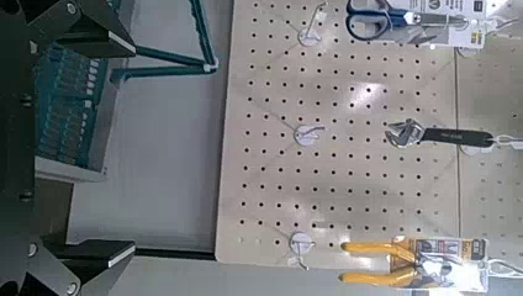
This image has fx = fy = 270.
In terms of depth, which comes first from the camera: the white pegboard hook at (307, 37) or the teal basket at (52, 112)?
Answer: teal basket
